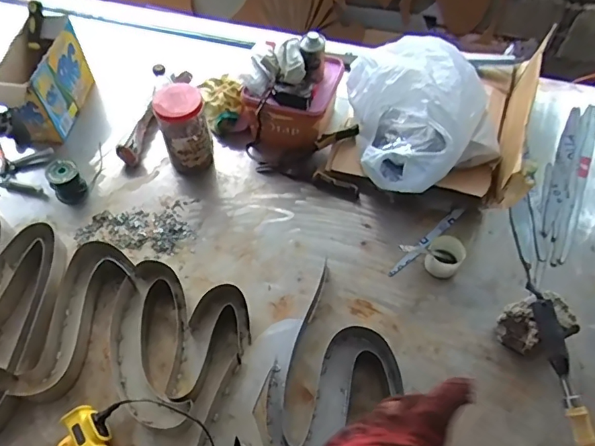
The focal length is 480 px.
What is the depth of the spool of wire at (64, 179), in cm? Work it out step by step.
Edges: (54, 160), (79, 203)
Actual span ≈ 10.8 cm
Apparent span = √((79 - 54)² + (203 - 160)²) = 50 px
Distance from the camera = focal length · actual span / apparent span = 480 · 10.8 / 50 = 103.7 cm
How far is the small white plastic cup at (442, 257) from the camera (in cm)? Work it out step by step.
Edges: (456, 237), (432, 276)
Actual span ≈ 8.8 cm
Apparent span = √((456 - 432)² + (276 - 237)²) = 46 px
Distance from the camera = focal length · actual span / apparent span = 480 · 8.8 / 46 = 91.8 cm
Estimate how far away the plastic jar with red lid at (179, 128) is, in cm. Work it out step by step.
Edges: (171, 83), (201, 172)
Actual span ≈ 20.6 cm
Apparent span = √((201 - 171)² + (172 - 83)²) = 94 px
Distance from the camera = focal length · actual span / apparent span = 480 · 20.6 / 94 = 105.2 cm
